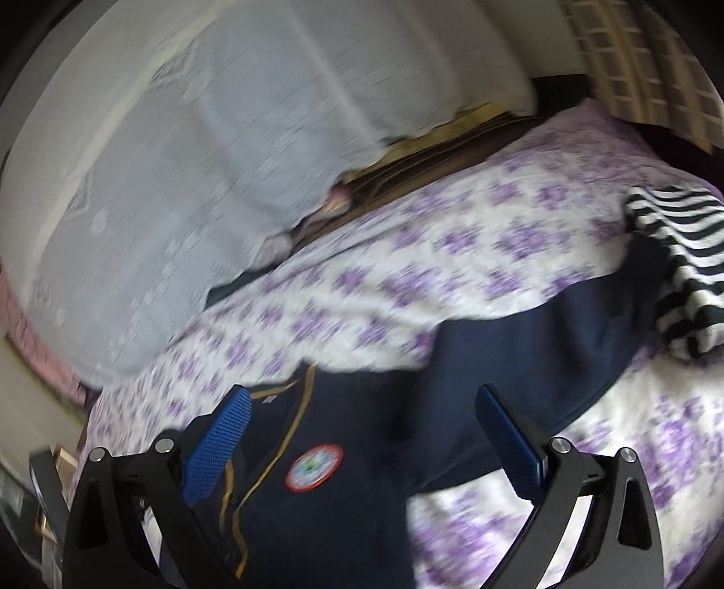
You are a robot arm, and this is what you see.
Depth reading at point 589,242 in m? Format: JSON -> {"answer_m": 0.231}
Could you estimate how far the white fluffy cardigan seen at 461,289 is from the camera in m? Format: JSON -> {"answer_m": null}
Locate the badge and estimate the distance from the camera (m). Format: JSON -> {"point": [315, 465], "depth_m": 0.206}
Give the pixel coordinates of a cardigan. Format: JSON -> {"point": [362, 498]}
